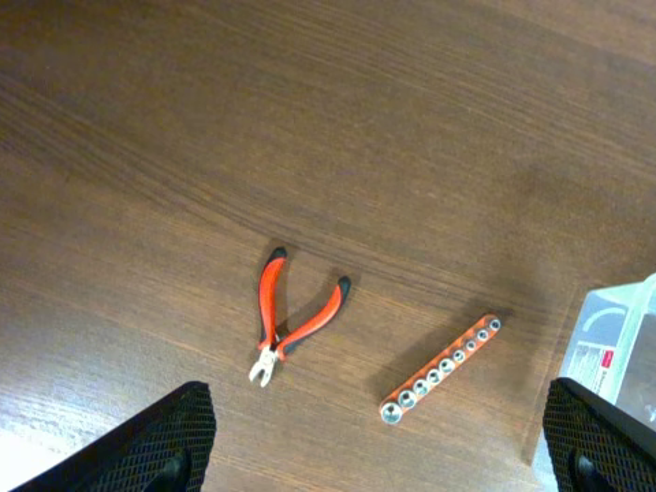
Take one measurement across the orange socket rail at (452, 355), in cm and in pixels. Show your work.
Real span ≈ 12.3 cm
Opposite edges: (383, 417), (496, 317)
Apparent span = √((496 − 383)² + (417 − 317)²) = 151 px
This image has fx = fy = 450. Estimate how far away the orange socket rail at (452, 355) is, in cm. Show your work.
Depth = focal length × real span / apparent span = 450 × 12.3 / 151 = 36.7 cm
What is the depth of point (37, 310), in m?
0.360
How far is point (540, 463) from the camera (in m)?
0.361
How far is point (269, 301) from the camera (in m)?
0.358
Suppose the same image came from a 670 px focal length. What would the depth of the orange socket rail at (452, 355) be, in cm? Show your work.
Depth = focal length × real span / apparent span = 670 × 12.3 / 151 = 54.6 cm
